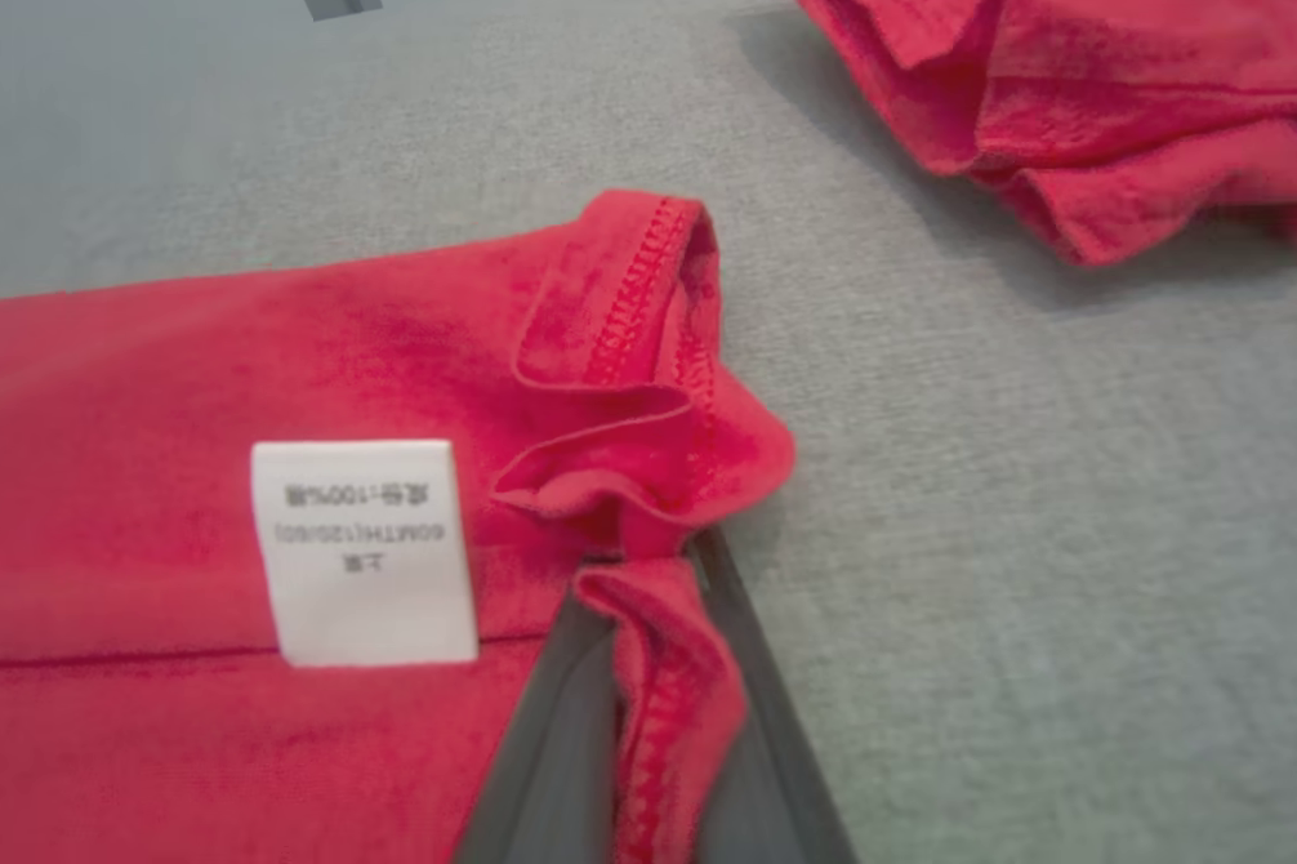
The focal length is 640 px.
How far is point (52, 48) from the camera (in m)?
0.571
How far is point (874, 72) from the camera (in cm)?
14.2
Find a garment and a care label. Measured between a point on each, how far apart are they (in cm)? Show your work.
Garment: at (72, 717), depth ≈ 8.4 cm
Care label: at (353, 498), depth ≈ 7.6 cm
Difference across the image ≈ 5.3 cm
Depth difference = 8.4 - 7.6 = 0.8 cm
Straight-line distance = sqrt(difference across the image^2 + depth difference^2) = sqrt(5.3^2 + 0.8^2) = 5.4 cm
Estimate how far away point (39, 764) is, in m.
0.081
